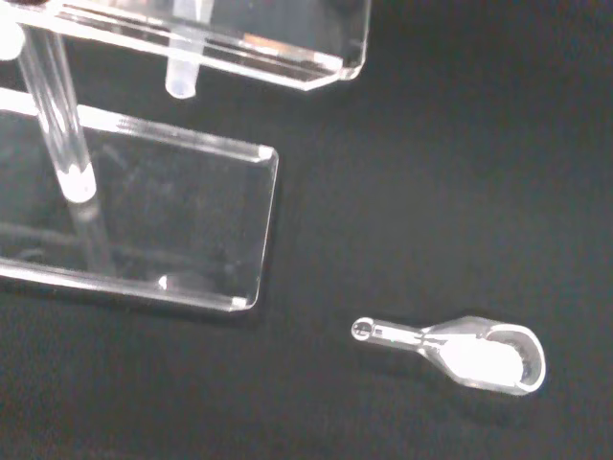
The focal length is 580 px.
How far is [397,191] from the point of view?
1.174 feet

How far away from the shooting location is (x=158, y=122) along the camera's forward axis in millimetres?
338

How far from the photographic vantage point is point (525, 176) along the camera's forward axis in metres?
0.384

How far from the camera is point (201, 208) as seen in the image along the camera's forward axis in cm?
32.3

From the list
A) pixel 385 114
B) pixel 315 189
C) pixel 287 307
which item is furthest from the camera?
pixel 385 114

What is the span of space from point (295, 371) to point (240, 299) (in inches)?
1.85

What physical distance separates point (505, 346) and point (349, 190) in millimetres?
125

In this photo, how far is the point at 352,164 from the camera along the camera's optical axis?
1.174 ft

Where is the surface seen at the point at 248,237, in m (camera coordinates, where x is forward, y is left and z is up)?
(0.323, 0.034, -0.003)

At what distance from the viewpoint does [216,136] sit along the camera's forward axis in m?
0.343

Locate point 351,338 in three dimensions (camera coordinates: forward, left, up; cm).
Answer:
(31.6, -2.3, -5.8)

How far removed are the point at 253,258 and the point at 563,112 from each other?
24.8cm

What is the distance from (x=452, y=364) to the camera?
31.9cm

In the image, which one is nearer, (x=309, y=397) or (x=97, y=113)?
(x=309, y=397)

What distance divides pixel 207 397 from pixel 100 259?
89 mm

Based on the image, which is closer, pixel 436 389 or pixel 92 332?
pixel 92 332

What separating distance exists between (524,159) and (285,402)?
0.224 m

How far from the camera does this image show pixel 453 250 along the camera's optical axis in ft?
1.152

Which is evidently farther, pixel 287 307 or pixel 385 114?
pixel 385 114

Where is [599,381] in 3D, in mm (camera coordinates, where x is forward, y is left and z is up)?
(341, -167, -87)

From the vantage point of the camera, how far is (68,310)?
0.289 m

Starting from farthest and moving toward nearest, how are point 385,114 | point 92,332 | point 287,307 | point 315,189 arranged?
point 385,114 → point 315,189 → point 287,307 → point 92,332

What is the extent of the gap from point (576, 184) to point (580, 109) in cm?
6.2
